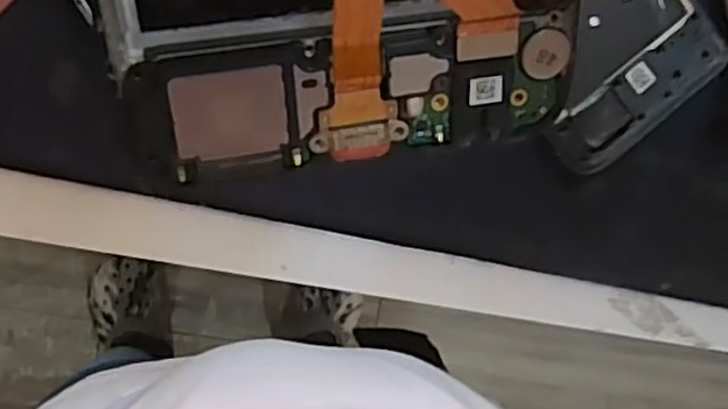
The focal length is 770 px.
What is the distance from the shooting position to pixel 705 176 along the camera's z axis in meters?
0.281

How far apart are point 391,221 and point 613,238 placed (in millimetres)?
79

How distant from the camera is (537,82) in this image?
0.123 m

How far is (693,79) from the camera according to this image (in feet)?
0.894

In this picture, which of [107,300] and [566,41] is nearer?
[566,41]

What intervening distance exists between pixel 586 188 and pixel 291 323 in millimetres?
1039

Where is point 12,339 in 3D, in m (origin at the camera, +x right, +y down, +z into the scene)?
(-0.559, 0.215, 1.198)

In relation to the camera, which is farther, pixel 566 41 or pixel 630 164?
pixel 630 164

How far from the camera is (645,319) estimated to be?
277 mm

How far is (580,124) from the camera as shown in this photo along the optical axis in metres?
0.266

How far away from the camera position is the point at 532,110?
125 millimetres

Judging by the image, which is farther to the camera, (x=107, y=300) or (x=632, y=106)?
(x=107, y=300)

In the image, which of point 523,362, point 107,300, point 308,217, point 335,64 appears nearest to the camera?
point 335,64

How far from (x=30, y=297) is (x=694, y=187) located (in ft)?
3.729

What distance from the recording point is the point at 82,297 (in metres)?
1.208

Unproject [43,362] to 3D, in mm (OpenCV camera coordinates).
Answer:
(-511, 253, 1205)

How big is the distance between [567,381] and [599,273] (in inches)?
47.57

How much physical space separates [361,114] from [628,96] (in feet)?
0.582

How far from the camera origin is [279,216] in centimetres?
25.3

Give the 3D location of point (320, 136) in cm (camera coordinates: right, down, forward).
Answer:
(-0.7, -1.0, 11.8)

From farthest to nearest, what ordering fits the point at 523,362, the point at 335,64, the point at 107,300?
the point at 523,362 > the point at 107,300 > the point at 335,64

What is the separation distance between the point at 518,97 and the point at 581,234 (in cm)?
16.1

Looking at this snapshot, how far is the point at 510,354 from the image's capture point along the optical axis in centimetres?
141.0
